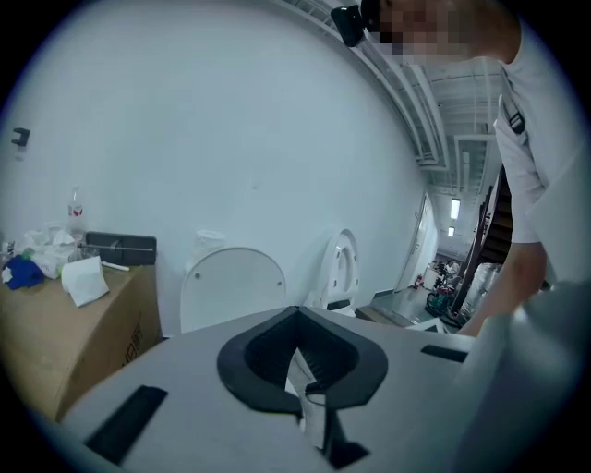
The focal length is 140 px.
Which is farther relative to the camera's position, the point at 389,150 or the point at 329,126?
the point at 389,150

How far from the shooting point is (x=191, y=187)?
0.506 metres

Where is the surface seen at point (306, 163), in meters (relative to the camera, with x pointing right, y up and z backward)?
(0.052, 0.431, -0.764)

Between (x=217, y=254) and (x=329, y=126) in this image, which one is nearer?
(x=217, y=254)

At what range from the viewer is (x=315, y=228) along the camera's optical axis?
903mm

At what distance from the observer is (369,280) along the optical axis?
1.526m

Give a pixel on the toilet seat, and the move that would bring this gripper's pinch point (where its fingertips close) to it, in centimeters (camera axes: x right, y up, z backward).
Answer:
(231, 286), offset (-21.7, -10.8, -29.6)

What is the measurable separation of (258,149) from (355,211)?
845 millimetres

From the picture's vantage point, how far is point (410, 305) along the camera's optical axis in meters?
1.847

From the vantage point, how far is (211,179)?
54.1 cm

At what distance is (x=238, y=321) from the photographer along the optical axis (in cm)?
8.1

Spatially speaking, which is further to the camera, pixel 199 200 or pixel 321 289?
pixel 321 289

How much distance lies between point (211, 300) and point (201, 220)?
0.371m

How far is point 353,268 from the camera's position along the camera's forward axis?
99.6cm

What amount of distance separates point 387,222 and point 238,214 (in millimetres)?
1555

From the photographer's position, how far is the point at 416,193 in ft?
6.350

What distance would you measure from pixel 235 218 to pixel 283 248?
0.320 metres

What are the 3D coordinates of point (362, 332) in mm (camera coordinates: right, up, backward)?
(38, -56, -67)
